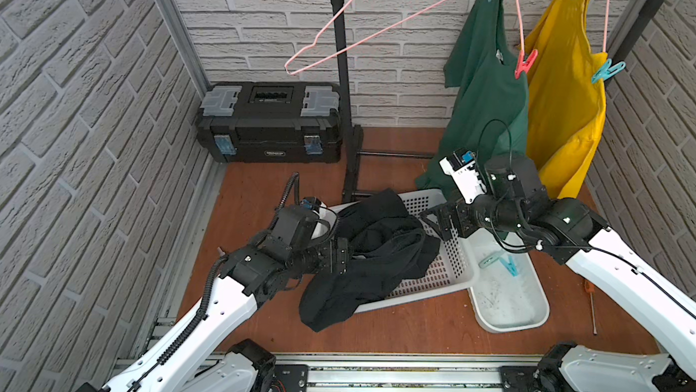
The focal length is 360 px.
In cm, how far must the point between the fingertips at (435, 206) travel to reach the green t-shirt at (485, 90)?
25.3
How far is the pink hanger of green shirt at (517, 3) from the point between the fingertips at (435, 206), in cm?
39.1
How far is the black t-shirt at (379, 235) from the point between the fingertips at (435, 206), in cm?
21.7
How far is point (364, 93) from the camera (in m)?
1.174
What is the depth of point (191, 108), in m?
1.065
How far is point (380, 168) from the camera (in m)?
1.126
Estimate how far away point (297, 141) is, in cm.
103.1
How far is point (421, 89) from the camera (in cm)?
115.7
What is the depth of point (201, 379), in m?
0.564
